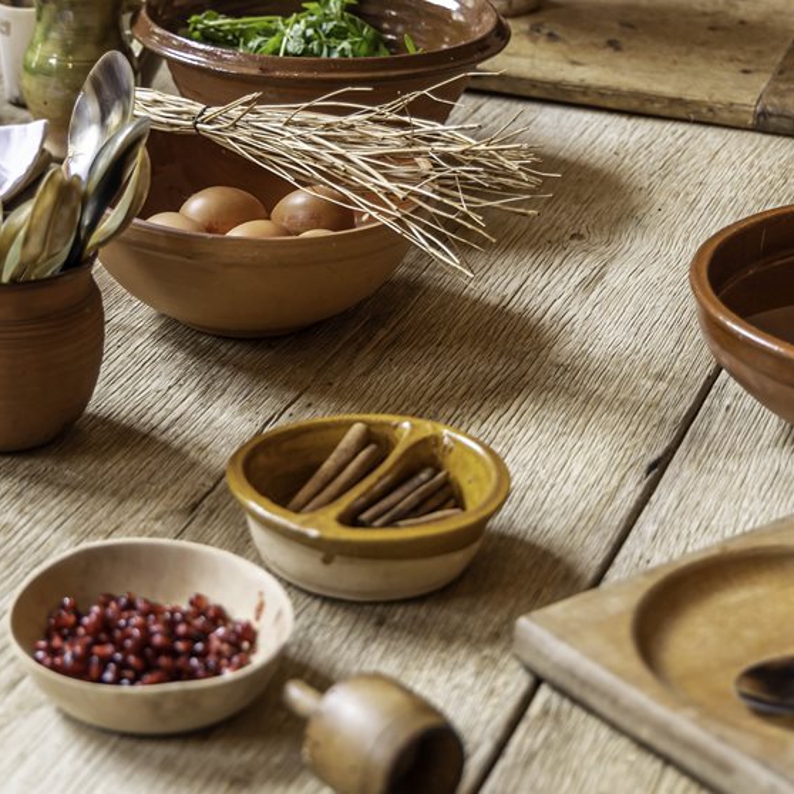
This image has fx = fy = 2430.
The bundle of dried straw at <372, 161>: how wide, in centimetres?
Something like 8.3 cm.

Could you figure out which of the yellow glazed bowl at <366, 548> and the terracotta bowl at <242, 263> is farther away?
The terracotta bowl sits farther back.

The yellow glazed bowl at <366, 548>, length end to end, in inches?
Around 6.0 in, longest side.

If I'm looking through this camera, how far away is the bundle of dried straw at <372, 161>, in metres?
Roughly 1.758 m from the viewpoint.

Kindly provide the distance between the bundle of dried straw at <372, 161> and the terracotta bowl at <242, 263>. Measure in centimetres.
Looks like 15.5 cm.

